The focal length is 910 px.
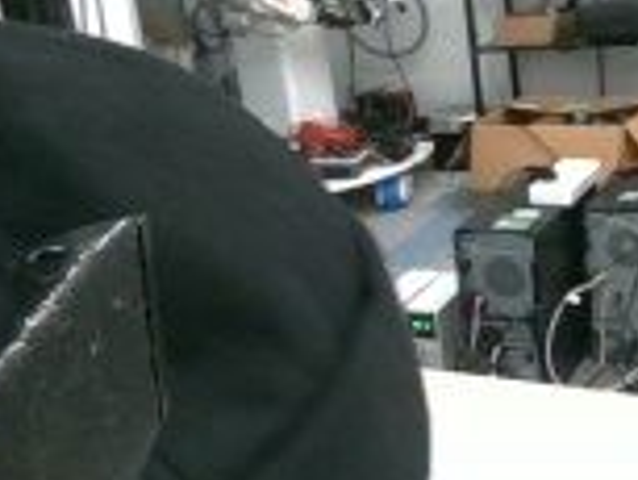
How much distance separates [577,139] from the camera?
2.563 m

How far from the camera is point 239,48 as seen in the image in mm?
3107

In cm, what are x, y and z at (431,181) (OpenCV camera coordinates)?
(42.2, -21.6, 332.6)

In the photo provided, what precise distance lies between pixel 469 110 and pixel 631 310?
1906mm

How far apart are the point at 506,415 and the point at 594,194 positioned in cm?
140.2

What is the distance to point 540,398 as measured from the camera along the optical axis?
0.514m

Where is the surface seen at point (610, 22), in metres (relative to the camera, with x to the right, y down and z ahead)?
(0.977, -0.726, 2.927)

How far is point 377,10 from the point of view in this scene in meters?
3.087

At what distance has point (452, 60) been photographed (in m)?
3.506

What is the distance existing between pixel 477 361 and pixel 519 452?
1.288 meters

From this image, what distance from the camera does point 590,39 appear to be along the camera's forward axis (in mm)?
2963

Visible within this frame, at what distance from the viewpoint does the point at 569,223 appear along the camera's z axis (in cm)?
172.5

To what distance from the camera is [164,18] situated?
3.136m

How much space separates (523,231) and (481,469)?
119.7 cm

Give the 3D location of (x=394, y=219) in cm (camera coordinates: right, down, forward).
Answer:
(25.3, -6.9, 297.0)

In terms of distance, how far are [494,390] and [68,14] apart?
3.617ft

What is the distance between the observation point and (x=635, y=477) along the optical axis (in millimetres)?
429

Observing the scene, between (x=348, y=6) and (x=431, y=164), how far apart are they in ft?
2.315
